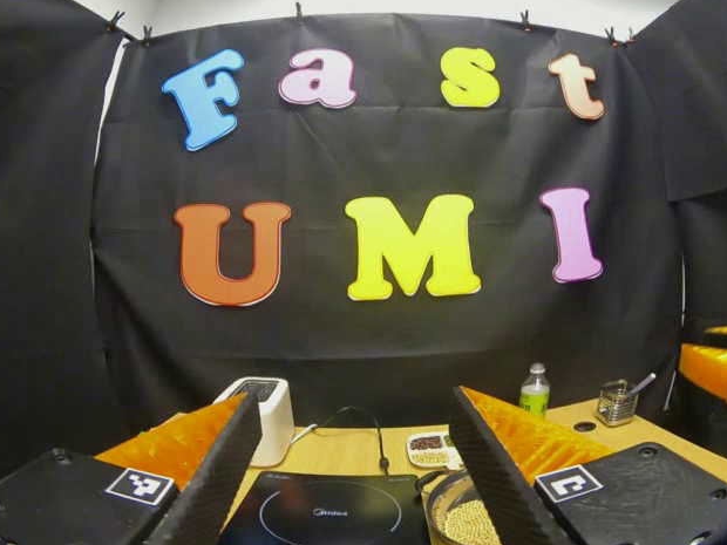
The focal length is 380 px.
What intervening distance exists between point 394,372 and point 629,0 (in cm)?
231.5

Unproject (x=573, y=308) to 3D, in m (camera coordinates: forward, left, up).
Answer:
(0.924, -0.582, -0.129)

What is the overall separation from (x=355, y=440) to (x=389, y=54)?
1204 millimetres

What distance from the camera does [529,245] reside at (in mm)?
927

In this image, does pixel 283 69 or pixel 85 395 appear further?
pixel 283 69

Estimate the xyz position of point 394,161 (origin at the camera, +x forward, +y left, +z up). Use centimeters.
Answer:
(95.2, -8.4, 33.4)

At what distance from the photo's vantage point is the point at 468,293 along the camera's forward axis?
942 mm

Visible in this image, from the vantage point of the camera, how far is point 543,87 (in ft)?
3.09

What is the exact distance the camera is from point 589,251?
3.034 ft

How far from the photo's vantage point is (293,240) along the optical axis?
94.9 cm

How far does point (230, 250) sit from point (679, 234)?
4.517 feet

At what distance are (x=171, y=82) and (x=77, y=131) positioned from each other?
0.36m

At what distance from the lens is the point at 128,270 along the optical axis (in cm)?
92.4

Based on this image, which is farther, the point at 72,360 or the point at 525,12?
the point at 525,12

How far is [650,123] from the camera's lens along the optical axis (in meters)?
0.90

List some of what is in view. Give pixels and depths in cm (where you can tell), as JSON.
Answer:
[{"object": "pot", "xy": [468, 523]}, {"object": "cooktop", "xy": [330, 532]}, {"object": "spoon", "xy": [644, 382], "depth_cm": 63.4}, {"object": "small dish", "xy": [432, 447], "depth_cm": 72.6}, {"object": "cord", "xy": [384, 464]}]

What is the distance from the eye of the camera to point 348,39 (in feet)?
3.15

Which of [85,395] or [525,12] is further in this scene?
[525,12]
